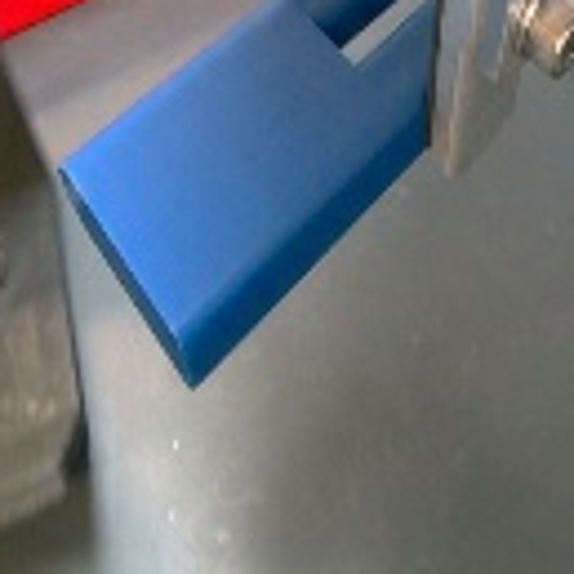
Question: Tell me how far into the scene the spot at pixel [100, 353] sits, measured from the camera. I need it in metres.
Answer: 0.233 metres

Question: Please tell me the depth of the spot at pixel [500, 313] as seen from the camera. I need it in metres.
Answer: 0.227 metres

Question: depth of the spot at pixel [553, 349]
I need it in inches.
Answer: 8.7 inches

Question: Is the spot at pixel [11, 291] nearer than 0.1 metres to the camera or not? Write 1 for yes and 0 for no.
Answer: 0

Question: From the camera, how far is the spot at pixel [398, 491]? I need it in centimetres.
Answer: 20.8 centimetres

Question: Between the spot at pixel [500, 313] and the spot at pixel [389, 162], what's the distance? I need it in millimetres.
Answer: 118 millimetres

